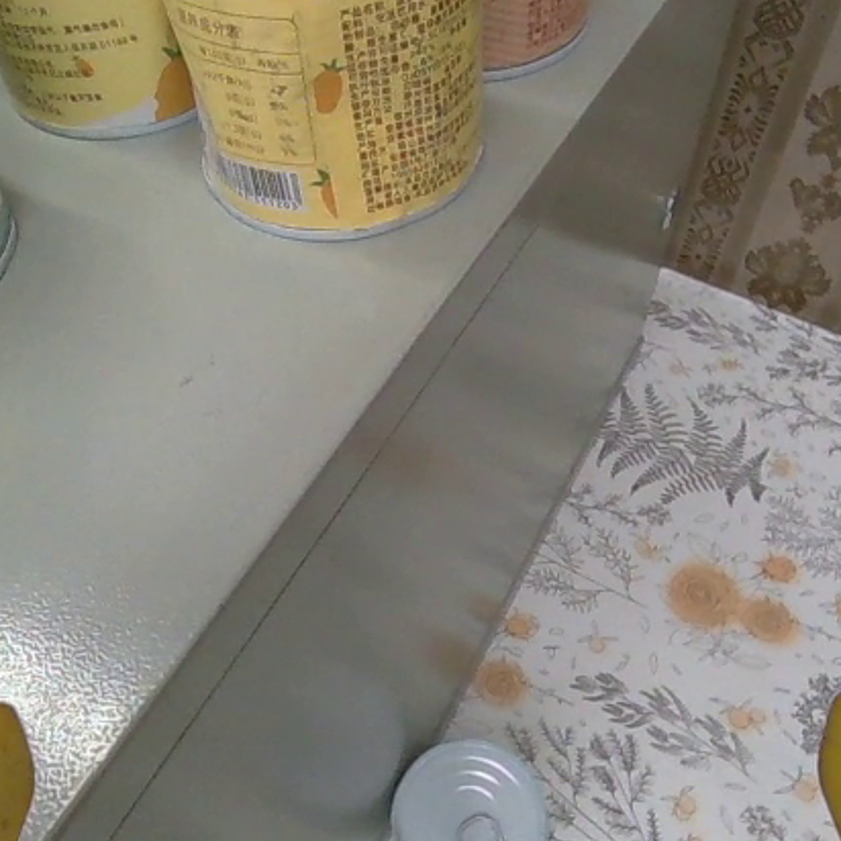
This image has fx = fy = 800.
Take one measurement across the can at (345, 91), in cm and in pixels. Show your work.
Actual span: about 6.4 cm
Opposite edges: (199, 91), (480, 91)
Apparent span = 480 - 199 = 281 px
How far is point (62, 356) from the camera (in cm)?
17.5
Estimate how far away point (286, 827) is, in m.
0.23
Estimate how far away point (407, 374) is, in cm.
17.7
